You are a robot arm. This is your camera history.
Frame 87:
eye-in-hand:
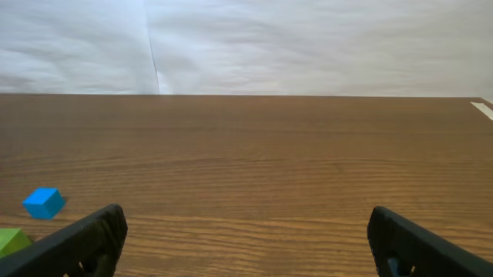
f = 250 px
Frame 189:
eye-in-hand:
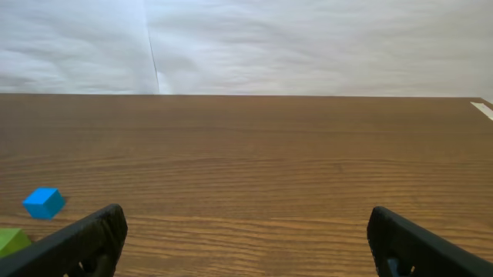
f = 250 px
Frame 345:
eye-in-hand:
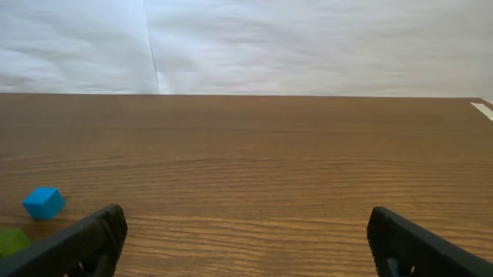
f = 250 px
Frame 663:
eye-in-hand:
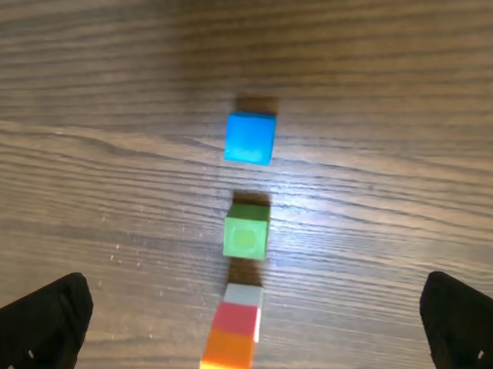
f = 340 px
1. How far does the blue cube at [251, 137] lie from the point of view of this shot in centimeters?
19.0
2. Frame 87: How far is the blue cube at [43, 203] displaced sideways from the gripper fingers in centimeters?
left 24.6
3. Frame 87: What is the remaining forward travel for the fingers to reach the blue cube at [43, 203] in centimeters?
15.1
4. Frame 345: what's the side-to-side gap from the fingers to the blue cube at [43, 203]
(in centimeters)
left 24.6
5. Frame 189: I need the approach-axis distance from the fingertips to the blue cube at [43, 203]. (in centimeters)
15.1
